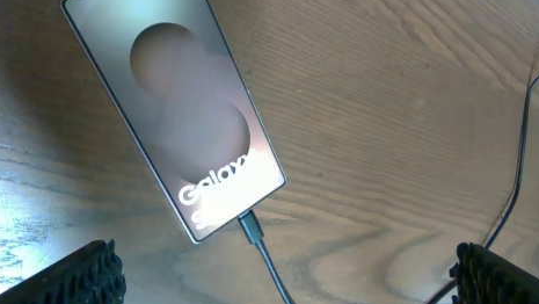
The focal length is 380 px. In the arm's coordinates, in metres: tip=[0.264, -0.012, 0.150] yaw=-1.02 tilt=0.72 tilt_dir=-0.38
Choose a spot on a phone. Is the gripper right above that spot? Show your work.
Phone: pixel (141, 19)
Where the gripper would land: (140, 172)
Error right in the picture ≈ -0.001 m
Error up in the picture ≈ 0.090 m
Picture right, in the arm's axes = (cos(yaw), sin(yaw)) = (cos(-1.02), sin(-1.02)) = (0.523, -0.852)
Picture up, in the arm's axes = (-sin(yaw), cos(yaw)) = (0.852, 0.523)
Move = error right · picture right + error up · picture up = -0.001 · (0.523, -0.852) + 0.090 · (0.852, 0.523) = (0.076, 0.048) m
New position = tip + move = (0.264, -0.012) + (0.076, 0.048) = (0.340, 0.036) m
Distance to move = √(0.076² + 0.048²) = 0.090 m
Lined up (within 0.02 m)? 0.090 ≥ 0.02, so no
